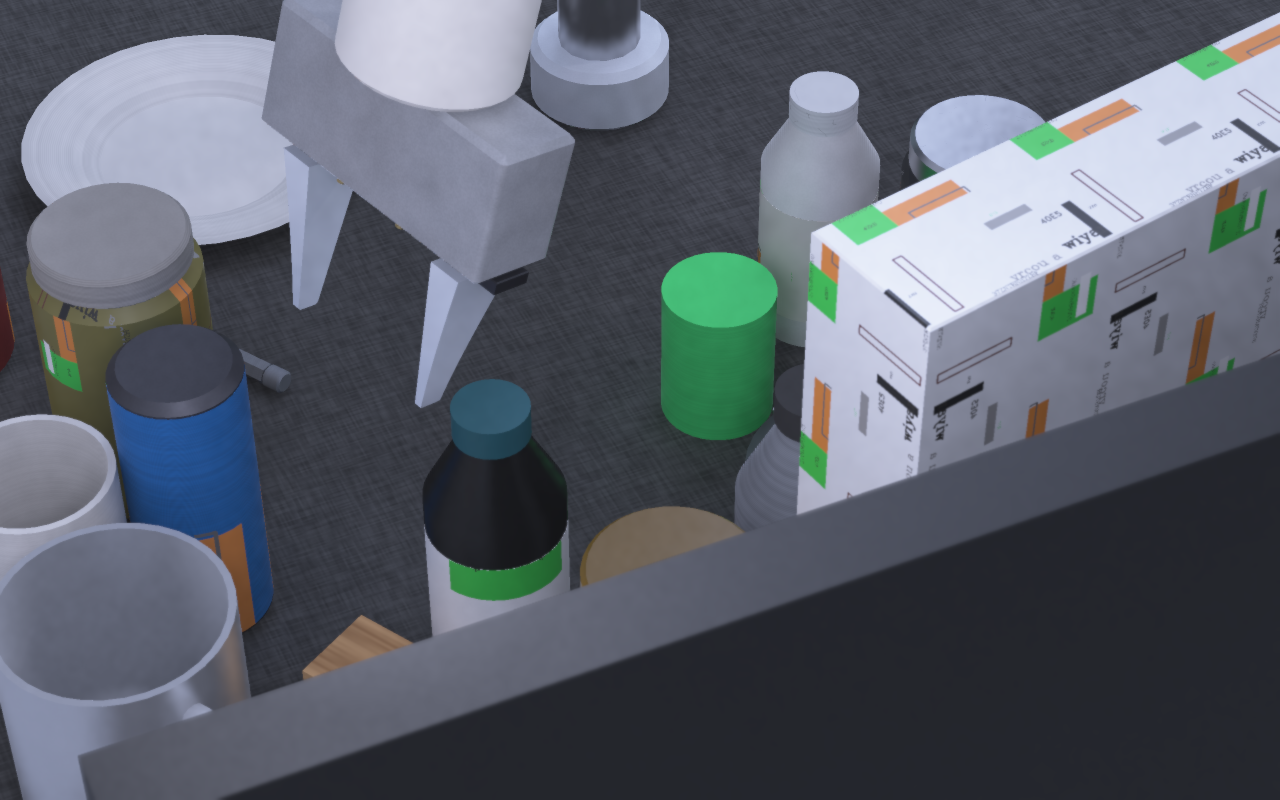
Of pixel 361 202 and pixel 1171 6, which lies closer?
pixel 361 202

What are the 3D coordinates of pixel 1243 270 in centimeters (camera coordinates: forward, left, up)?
(93.9, -20.0, 4.3)

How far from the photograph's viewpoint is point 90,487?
113.3 centimetres

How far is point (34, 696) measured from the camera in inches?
39.54

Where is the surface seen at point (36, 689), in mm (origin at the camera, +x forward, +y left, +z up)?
(1006, 214, -103)

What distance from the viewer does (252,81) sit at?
4.678 feet

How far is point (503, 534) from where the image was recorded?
3.472ft

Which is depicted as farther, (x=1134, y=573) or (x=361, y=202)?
(x=361, y=202)

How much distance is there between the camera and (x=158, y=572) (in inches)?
42.49

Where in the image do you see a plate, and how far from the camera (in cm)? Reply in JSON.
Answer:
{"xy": [169, 132], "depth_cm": 140.3}

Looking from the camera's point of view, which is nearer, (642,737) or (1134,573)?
(642,737)

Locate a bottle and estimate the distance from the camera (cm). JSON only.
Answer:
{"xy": [811, 186], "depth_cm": 123.1}

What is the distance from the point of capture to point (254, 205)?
1.36 metres

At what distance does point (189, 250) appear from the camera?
1142mm

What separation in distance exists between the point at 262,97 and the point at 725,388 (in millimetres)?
333

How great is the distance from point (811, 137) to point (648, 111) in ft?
0.65

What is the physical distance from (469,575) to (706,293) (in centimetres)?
20.6

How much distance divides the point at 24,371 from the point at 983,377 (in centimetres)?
55.5

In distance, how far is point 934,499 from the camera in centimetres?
55.7
